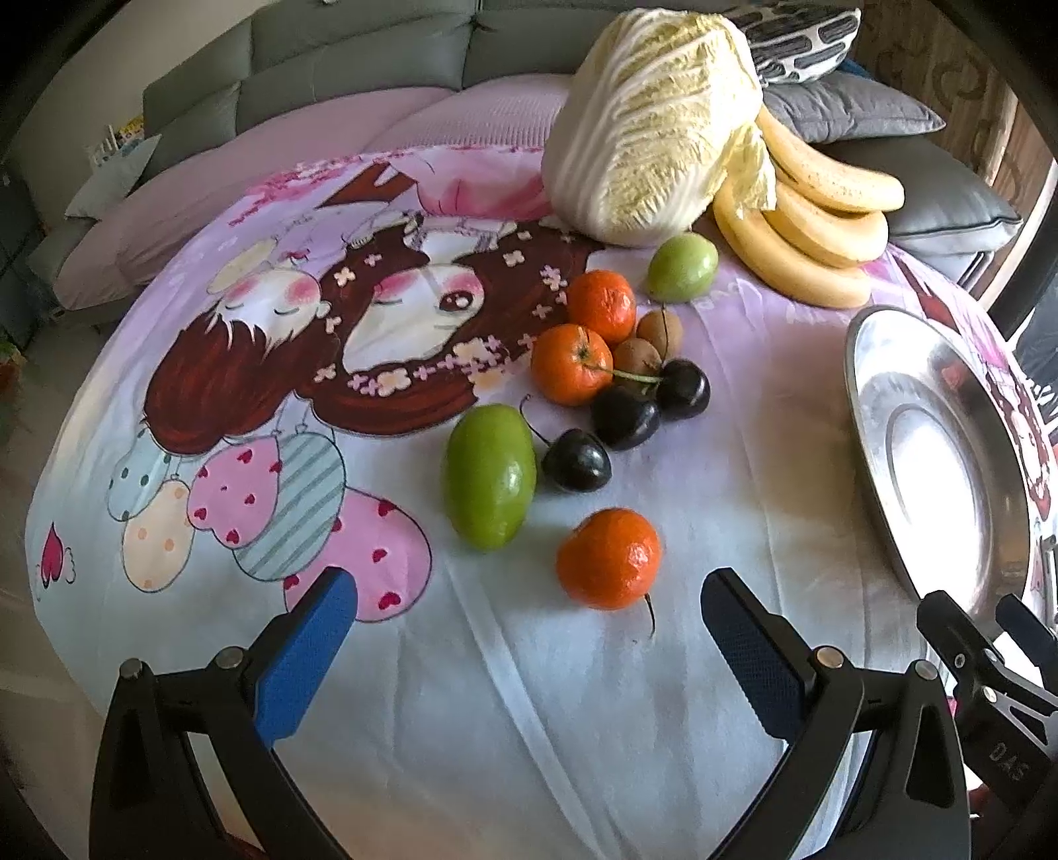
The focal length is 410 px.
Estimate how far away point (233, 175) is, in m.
0.472
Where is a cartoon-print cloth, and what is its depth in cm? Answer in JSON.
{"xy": [255, 434], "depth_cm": 18.0}
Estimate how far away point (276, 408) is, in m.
0.187
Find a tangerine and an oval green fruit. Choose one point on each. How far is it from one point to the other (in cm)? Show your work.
Tangerine: at (608, 565), depth ~ 12.6 cm
Oval green fruit: at (490, 458), depth ~ 14.2 cm
Gap in the image plane ~ 5.2 cm
Depth gap = 14.2 - 12.6 = 1.6 cm
Total distance = sqrt(gap in the image plane**2 + depth gap**2) = sqrt(5.2**2 + 1.6**2) = 5.4 cm
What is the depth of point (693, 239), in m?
0.201
